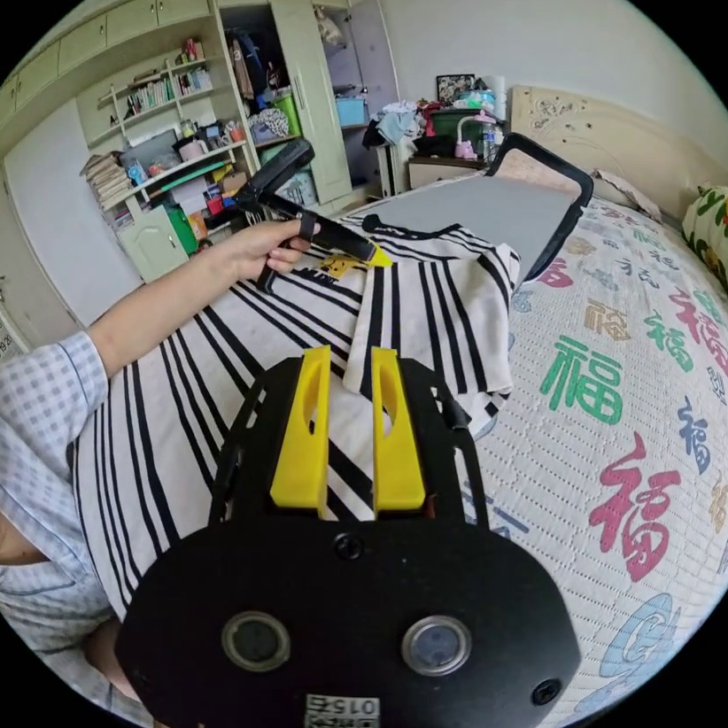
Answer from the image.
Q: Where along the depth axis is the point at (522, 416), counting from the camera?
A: 20.5 cm
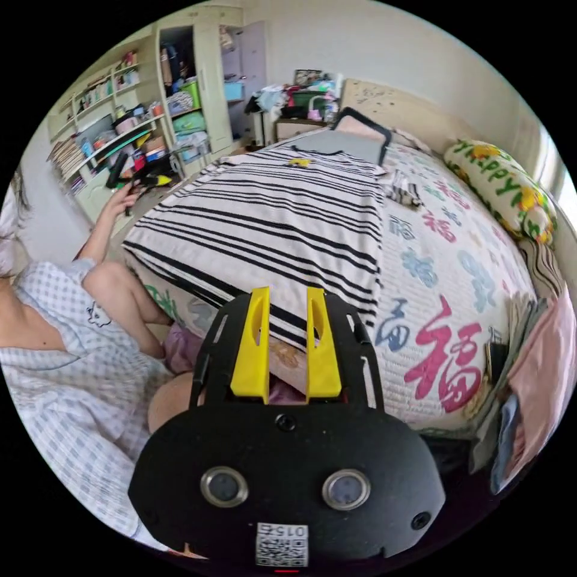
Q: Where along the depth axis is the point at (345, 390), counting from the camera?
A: 5.8 cm
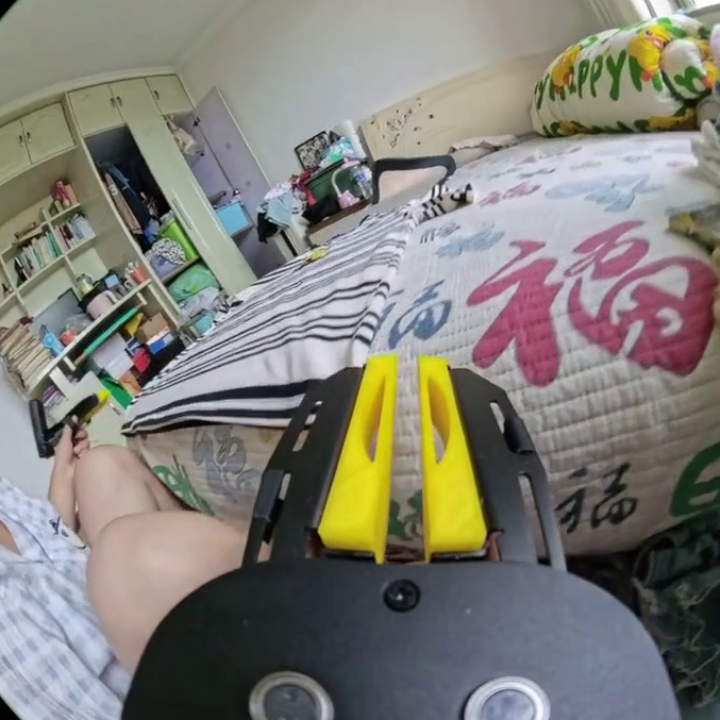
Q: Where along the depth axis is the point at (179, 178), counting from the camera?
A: 242.1 cm
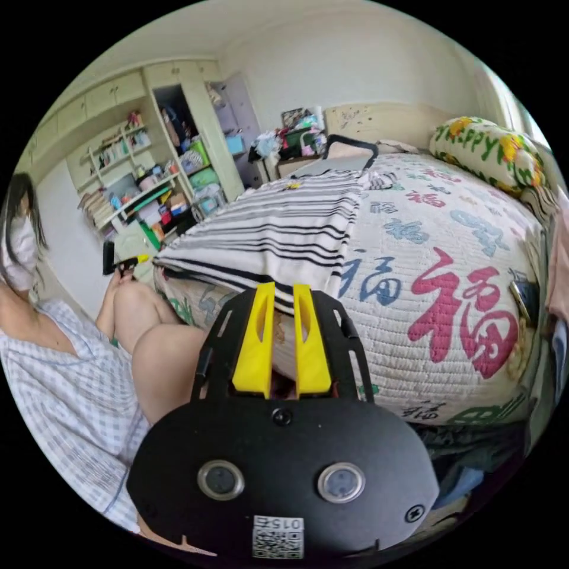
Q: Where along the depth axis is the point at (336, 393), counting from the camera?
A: 5.5 cm
